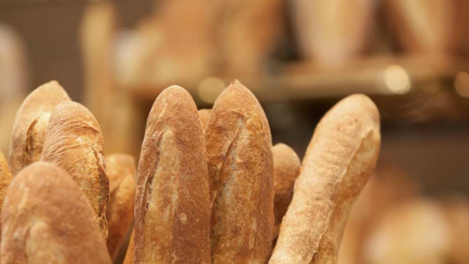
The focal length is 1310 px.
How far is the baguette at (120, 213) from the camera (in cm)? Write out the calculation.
Edge pixels: (112, 153), (114, 259)
True size: about 9.8 cm
Size in the image = sqrt((114 - 112)^2 + (259 - 153)^2) = 106 px
Depth = focal length * true size / size in the image = 1310 * 9.8 / 106 = 121.1 cm
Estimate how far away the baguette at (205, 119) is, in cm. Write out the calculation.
Edge pixels: (204, 108), (204, 133)
True size: about 2.2 cm
Size in the image = 133 - 108 = 25 px
Depth = focal length * true size / size in the image = 1310 * 2.2 / 25 = 115.3 cm
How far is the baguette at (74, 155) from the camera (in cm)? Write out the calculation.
Edge pixels: (86, 108), (105, 239)
True size: about 10.5 cm
Size in the image = sqrt((105 - 86)^2 + (239 - 108)^2) = 132 px
Depth = focal length * true size / size in the image = 1310 * 10.5 / 132 = 104.2 cm
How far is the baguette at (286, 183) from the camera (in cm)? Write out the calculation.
Edge pixels: (276, 144), (278, 224)
True size: about 7.4 cm
Size in the image = sqrt((278 - 276)^2 + (224 - 144)^2) = 80 px
Depth = focal length * true size / size in the image = 1310 * 7.4 / 80 = 121.2 cm
